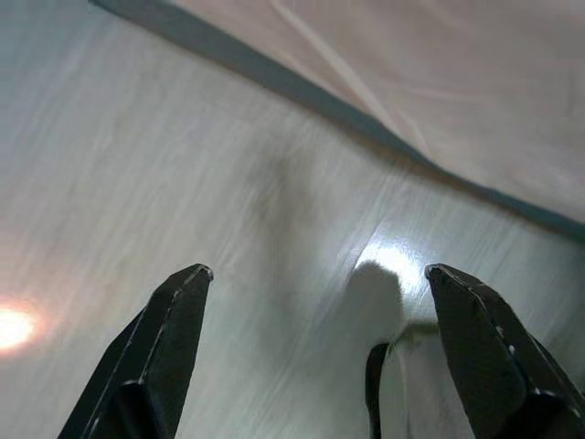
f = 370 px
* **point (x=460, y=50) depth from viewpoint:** 24.4cm
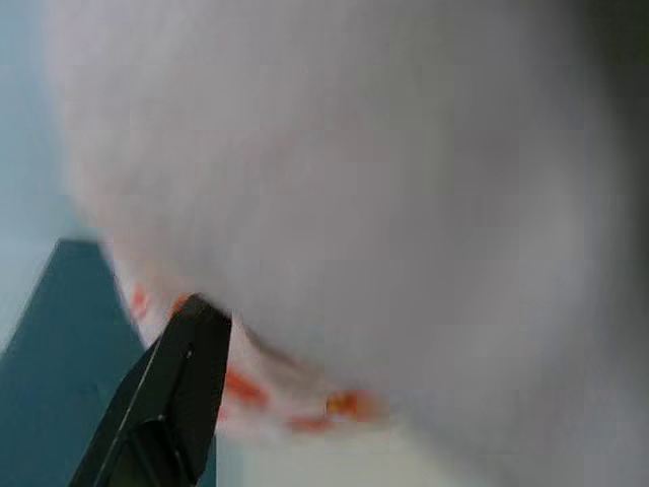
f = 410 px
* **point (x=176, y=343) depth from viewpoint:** 8.3cm
